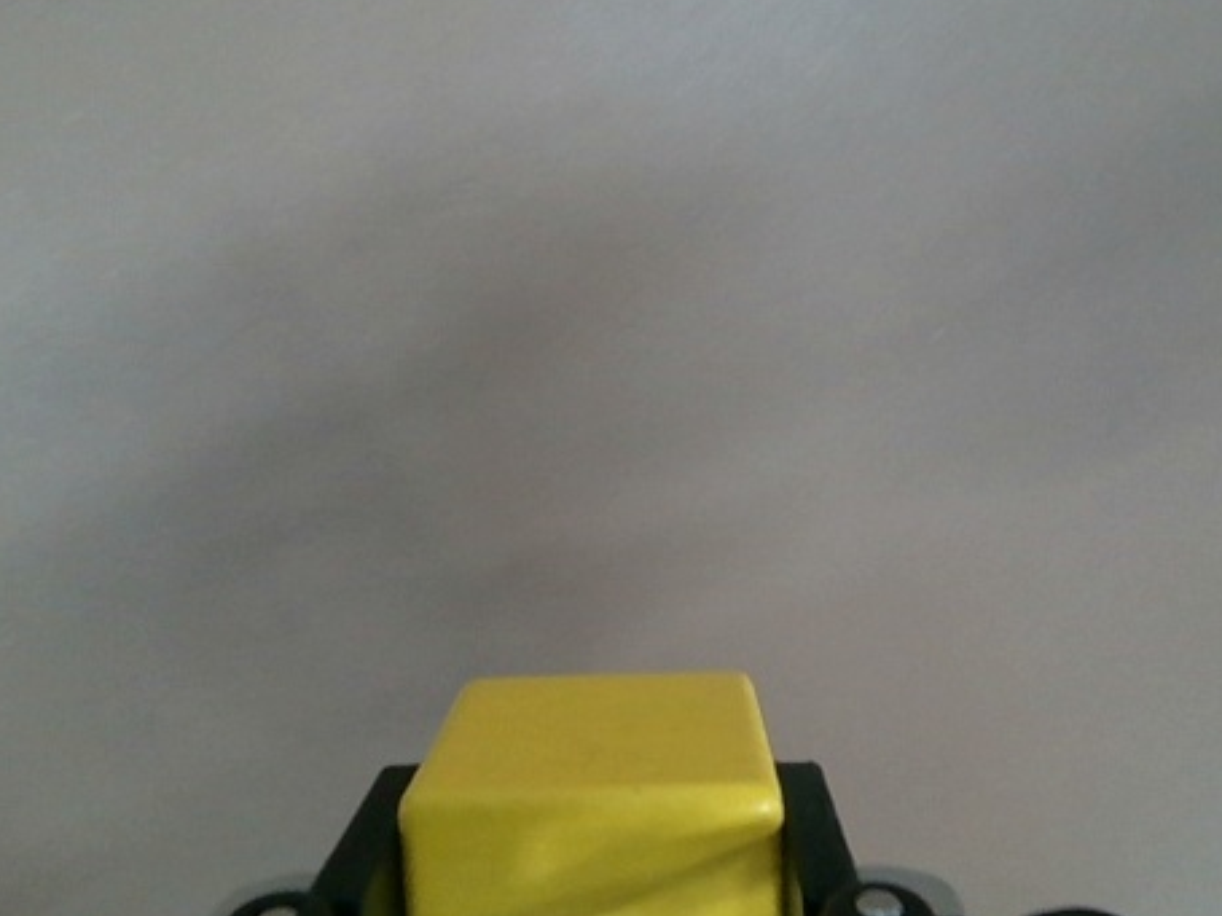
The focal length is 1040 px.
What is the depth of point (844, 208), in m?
0.288
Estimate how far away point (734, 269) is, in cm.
29.2
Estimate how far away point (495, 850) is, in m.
0.128
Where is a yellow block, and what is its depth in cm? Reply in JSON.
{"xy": [589, 817], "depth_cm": 12.7}
